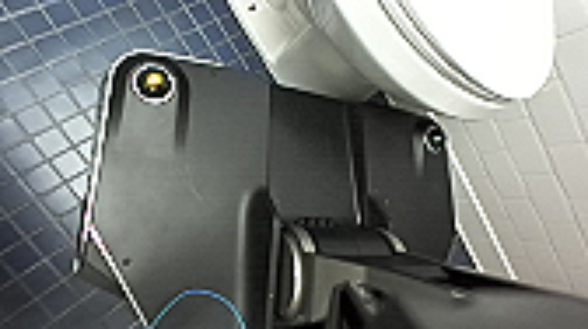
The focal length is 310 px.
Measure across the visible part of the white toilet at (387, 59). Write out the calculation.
Real span ≈ 56.8 cm
Opposite edges: (264, 59), (551, 59)
Span in pixels = 551 - 264 = 287 px
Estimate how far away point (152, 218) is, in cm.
39.0
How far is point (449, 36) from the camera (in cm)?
41.6
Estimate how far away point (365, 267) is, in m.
0.301
